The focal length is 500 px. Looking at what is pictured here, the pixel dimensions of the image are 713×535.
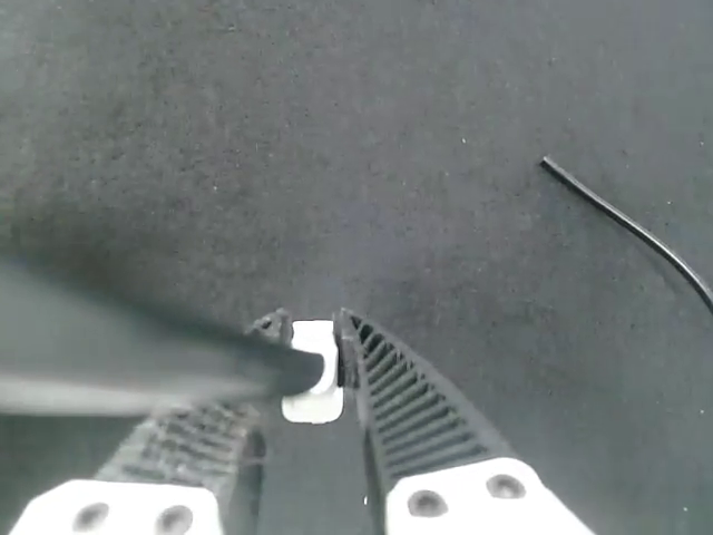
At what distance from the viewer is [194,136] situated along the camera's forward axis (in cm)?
20.0

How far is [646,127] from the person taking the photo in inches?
9.02

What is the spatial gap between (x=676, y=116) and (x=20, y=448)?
295 millimetres

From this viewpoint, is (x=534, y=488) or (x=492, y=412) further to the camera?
(x=492, y=412)

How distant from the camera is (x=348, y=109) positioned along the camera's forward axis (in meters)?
0.211

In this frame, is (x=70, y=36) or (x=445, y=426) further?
(x=70, y=36)

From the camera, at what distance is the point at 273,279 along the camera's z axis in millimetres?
190

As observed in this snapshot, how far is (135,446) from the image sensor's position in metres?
0.084

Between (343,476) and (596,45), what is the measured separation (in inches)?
8.61

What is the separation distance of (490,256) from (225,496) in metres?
0.152

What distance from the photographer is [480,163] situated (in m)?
0.214

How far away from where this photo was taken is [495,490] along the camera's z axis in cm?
7.8

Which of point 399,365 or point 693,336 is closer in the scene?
point 399,365

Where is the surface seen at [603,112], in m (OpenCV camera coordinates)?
(0.113, -0.066, 0.228)

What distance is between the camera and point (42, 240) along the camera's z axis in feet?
0.600

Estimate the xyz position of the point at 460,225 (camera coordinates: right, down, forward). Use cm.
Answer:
(4.5, -1.4, 20.6)

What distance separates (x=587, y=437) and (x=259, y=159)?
0.543 feet
